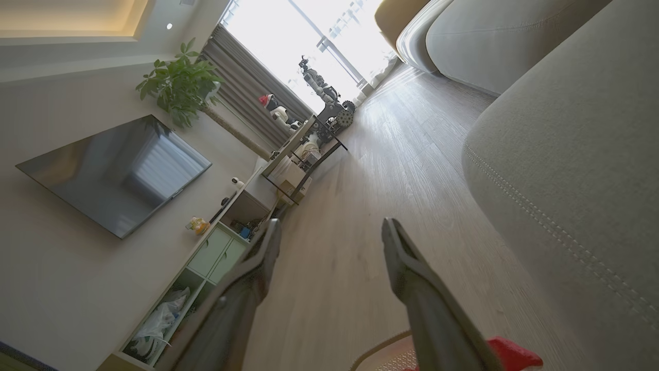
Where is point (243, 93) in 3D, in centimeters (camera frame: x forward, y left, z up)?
(396.0, 131.1, 142.3)

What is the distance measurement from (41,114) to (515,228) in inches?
128.32

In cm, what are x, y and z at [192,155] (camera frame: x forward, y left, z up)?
(276.8, 146.9, 31.4)

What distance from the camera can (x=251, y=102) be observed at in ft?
13.068

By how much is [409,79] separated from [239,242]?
2.161 meters

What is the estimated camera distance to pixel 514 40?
0.564m

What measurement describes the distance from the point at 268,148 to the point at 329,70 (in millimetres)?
1483

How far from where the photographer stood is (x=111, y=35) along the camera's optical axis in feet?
9.385

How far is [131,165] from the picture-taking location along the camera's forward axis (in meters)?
2.205

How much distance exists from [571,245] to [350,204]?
135.2 cm

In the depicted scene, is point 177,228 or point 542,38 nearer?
point 542,38

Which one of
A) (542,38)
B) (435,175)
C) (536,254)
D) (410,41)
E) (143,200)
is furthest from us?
(143,200)

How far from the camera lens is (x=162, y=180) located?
7.558 ft

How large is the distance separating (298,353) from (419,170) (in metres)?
0.912

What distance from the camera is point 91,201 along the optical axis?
1.807 m

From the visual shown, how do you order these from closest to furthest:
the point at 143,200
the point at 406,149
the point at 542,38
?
1. the point at 542,38
2. the point at 406,149
3. the point at 143,200

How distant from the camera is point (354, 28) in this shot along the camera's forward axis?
3.516 metres

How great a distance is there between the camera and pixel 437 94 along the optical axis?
5.456 ft

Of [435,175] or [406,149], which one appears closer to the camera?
[435,175]

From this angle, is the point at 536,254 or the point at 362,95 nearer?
the point at 536,254

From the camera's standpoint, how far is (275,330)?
3.997ft

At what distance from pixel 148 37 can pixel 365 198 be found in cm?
366.1

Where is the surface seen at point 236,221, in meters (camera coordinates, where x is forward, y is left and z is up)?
(2.532, 0.912, -0.366)
